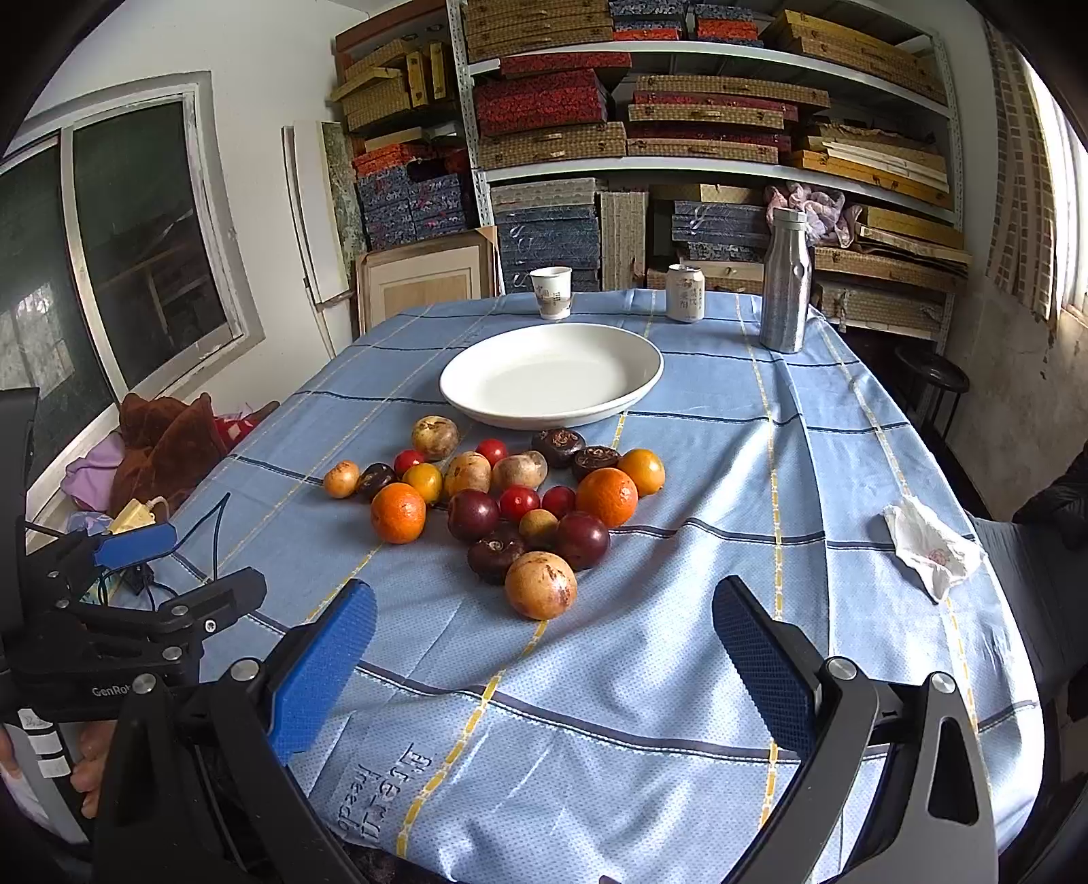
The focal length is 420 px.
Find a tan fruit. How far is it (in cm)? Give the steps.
Position in the image: (541, 586)
Edge pixels: (514, 560), (565, 611)
Size in pixels = √((565 − 514)² + (611 − 560)²) = 72 px
Actual size ≈ 4.3 cm
Distance = focal length × actual size ÷ size in pixels = 420 × 4.3 ÷ 72 = 25.1 cm
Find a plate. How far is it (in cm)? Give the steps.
Position in the image: (477, 390)
Edge pixels: (439, 381), (664, 369)
Size in pixels = √((664 − 439)² + (381 − 369)²) = 225 px
Actual size ≈ 25.4 cm
Distance = focal length × actual size ÷ size in pixels = 420 × 25.4 ÷ 225 = 47.4 cm
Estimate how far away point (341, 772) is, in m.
0.154
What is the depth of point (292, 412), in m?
0.535
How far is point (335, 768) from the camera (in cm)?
15.5
